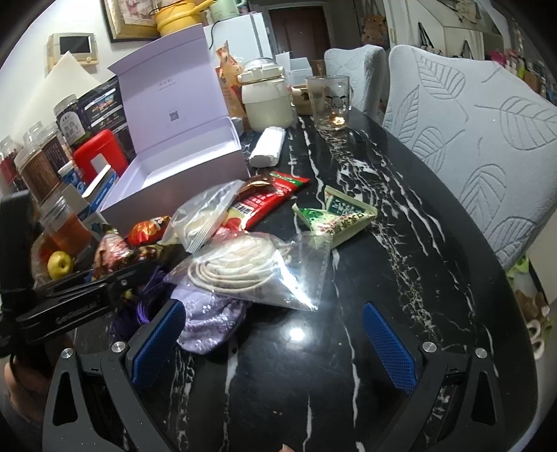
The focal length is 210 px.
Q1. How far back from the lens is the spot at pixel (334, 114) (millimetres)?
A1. 351 millimetres.

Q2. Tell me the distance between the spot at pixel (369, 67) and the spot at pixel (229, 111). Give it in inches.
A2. Roughly 15.1 inches.

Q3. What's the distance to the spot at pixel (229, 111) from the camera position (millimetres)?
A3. Close to 396 millimetres.

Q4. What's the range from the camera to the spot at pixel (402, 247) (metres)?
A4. Looks like 0.171 metres.

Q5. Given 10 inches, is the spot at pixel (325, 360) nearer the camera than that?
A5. yes

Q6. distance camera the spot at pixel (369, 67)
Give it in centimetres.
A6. Looks like 38.3 centimetres.

